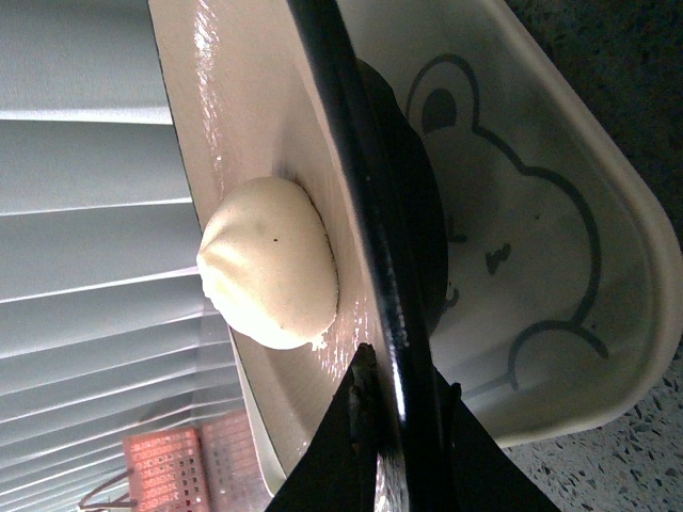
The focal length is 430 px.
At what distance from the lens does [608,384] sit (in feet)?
0.291

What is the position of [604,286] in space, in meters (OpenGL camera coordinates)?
(0.054, -0.005, -0.087)

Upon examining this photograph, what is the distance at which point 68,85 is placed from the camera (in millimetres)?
323

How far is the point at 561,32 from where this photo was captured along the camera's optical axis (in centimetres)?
9.4

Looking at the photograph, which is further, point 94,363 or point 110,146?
point 94,363

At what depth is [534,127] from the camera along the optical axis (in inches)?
3.84

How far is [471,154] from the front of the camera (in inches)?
4.63

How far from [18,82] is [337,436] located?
375 mm

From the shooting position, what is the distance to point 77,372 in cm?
74.5

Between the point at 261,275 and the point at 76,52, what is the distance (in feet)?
1.001

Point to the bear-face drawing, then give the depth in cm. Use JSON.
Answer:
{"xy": [512, 268], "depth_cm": 10.9}

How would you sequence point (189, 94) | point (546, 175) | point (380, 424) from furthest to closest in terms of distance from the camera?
point (189, 94) > point (546, 175) > point (380, 424)

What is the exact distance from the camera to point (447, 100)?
123 millimetres

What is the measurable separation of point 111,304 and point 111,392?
0.356 meters

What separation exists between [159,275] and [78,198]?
0.172m

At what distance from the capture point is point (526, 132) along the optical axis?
0.100 metres

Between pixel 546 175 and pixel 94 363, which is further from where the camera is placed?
pixel 94 363

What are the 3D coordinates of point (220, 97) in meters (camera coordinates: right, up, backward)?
(-0.057, 0.078, -0.200)
